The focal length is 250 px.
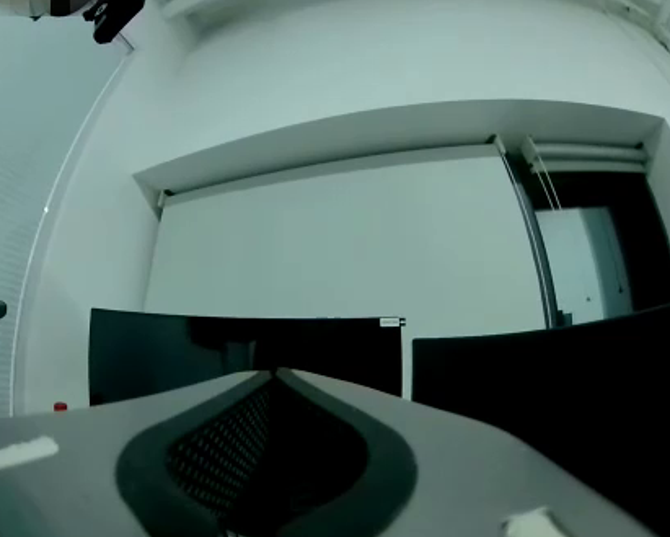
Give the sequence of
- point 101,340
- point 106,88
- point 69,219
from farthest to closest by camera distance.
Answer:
point 106,88
point 69,219
point 101,340

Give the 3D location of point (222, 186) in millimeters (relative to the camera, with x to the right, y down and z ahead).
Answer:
(-405, -303, 808)

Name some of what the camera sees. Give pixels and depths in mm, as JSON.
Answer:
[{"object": "dark monitor", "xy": [245, 341], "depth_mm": 320}]

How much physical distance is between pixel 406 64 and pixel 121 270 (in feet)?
3.99

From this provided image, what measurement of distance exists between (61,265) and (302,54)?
112.8 centimetres

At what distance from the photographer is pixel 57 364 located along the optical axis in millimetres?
406

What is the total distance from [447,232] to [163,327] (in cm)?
69.6

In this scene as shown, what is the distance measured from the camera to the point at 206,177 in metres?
0.80

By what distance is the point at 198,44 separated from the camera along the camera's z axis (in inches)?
39.29

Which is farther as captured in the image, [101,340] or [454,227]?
[454,227]

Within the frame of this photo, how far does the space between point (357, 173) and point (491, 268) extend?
18.17 inches

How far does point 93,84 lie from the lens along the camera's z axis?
49.3 cm

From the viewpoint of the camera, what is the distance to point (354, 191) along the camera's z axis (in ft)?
2.39

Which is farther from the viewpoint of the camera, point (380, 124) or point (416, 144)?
point (416, 144)

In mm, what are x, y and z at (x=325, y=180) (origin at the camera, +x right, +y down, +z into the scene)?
(-25, -278, 754)

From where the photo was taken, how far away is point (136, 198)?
29.18 inches

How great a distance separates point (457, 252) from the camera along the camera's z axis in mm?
646

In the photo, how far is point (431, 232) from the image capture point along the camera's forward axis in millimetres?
668
